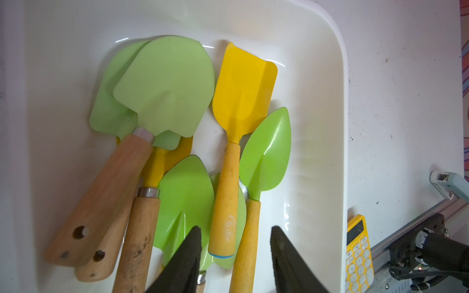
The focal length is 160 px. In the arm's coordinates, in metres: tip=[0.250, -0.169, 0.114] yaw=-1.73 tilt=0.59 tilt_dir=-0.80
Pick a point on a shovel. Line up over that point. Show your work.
Shovel: at (248, 74)
Where the gripper would land: (206, 196)
Offset right in the picture: about 0.045 m
Offset up in the picture: about 0.122 m
Picture right, in the arm's axes = (cos(yaw), sin(yaw)) = (cos(-1.73), sin(-1.73)) = (-0.159, -0.987)
Picture up, in the arm's axes = (-sin(yaw), cos(yaw)) = (0.987, -0.159)
Move = offset right * picture right + offset up * picture up = 0.045 * (-0.159, -0.987) + 0.122 * (0.987, -0.159) = (0.113, -0.064) m
Goal = tip + move = (0.250, -0.169) + (0.113, -0.064) = (0.363, -0.233) m
Distance to move = sqrt(0.113^2 + (-0.064)^2) = 0.130 m
Lined up already (within 0.02 m)? 0.130 >= 0.02, so no
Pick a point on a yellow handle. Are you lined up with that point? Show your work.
Yellow handle: at (225, 210)
Where the gripper would land: (206, 196)
Offset right in the picture: about 0.012 m
Offset up in the picture: about -0.007 m
Picture right, in the arm's axes = (cos(yaw), sin(yaw)) = (cos(-1.73), sin(-1.73)) = (-0.159, -0.987)
Picture up, in the arm's axes = (-sin(yaw), cos(yaw)) = (0.987, -0.159)
Move = offset right * picture right + offset up * picture up = 0.012 * (-0.159, -0.987) + (-0.007) * (0.987, -0.159) = (-0.009, -0.011) m
Goal = tip + move = (0.250, -0.169) + (-0.009, -0.011) = (0.241, -0.180) m
Distance to move = sqrt((-0.009)^2 + (-0.011)^2) = 0.014 m
Lined up (within 0.02 m)? 0.014 < 0.02, so yes
